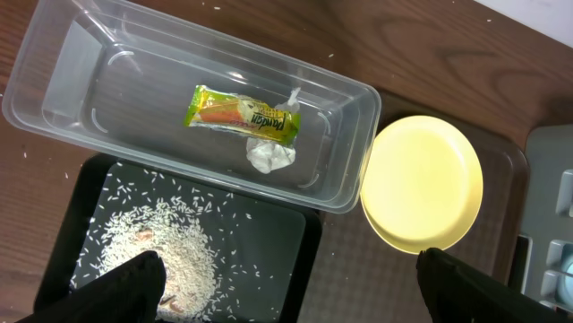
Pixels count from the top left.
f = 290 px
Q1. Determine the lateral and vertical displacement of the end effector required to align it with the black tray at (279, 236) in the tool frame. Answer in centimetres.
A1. The alignment correction needed for the black tray at (279, 236) in the end effector's frame is 1.1 cm to the left and 18.0 cm down.

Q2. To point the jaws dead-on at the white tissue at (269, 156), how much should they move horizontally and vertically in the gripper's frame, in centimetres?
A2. Go 2.2 cm to the left and 7.2 cm down.

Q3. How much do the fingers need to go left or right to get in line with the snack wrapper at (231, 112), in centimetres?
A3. I'd say 6.6 cm to the left.

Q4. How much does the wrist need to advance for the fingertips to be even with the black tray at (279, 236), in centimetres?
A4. 22.5 cm ahead.

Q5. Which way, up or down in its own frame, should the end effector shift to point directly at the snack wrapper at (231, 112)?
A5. Move down.

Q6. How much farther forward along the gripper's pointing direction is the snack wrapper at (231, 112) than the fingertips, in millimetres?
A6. 260 mm more.

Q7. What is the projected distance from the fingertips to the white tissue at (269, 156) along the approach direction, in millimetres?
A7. Estimated 239 mm.

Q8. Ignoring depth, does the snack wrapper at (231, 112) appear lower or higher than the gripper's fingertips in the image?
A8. The snack wrapper at (231, 112) is higher in the image.

